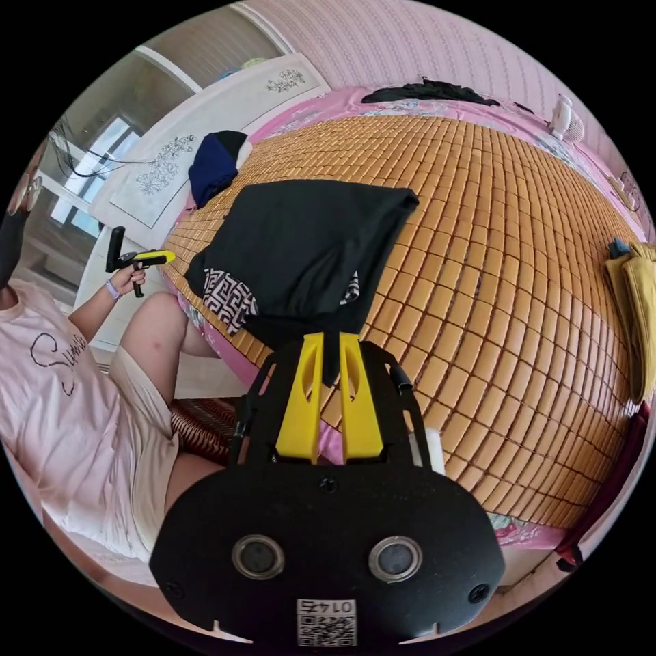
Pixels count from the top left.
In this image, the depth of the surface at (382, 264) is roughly 22.0 cm.
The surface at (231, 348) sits 28.9 cm from the camera.
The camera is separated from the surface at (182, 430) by 32.9 cm.
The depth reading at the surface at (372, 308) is 22.1 cm.
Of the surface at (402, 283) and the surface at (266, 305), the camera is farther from the surface at (266, 305).
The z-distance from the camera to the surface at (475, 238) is 18.4 cm.
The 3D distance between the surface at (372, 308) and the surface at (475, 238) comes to 17.0 cm.
